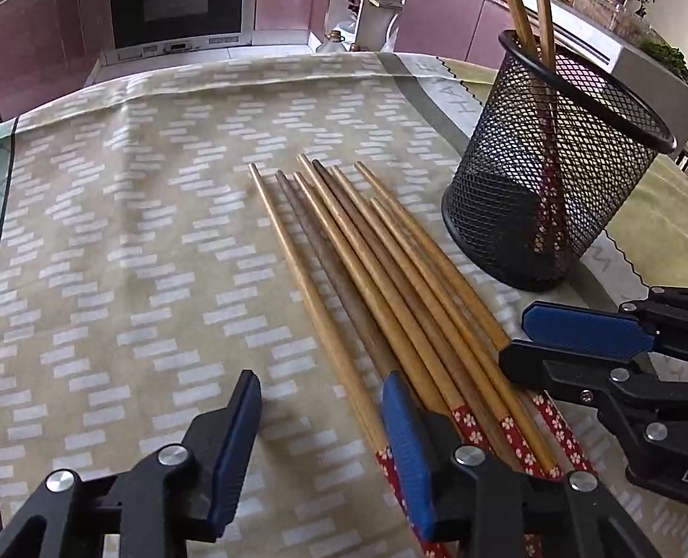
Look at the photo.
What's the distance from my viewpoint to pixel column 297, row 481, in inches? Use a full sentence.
Looking through the camera, pixel column 297, row 481 is about 4.3 inches away.
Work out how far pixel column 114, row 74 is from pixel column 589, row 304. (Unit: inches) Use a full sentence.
The direct distance between pixel column 114, row 74 and pixel column 589, row 304 works out to 90.4 inches.
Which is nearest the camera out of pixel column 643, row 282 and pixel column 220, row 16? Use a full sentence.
Weighing pixel column 643, row 282 against pixel column 220, row 16 for camera distance, the nearer is pixel column 643, row 282.
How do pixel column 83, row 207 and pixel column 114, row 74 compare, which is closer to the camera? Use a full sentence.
Of pixel column 83, row 207 and pixel column 114, row 74, the lower depth value goes to pixel column 83, row 207.
